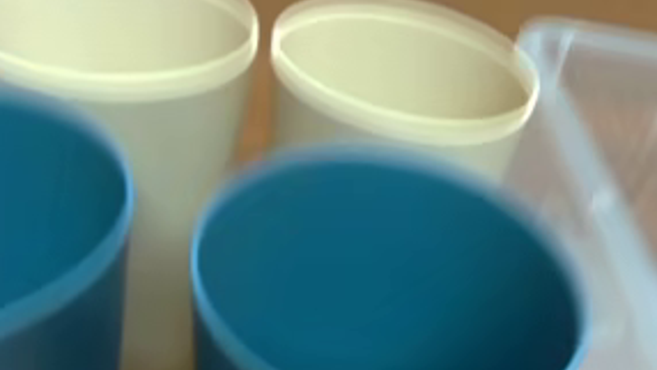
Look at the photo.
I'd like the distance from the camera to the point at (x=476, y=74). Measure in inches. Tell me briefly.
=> Roughly 11.2 inches.
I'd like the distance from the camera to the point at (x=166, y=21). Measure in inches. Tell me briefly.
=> Roughly 11.2 inches.
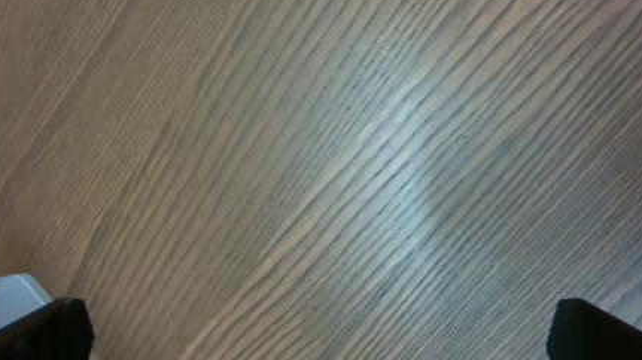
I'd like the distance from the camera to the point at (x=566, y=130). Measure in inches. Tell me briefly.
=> Roughly 10.4 inches.
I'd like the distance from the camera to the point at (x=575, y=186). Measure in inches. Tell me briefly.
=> Roughly 10.5 inches.
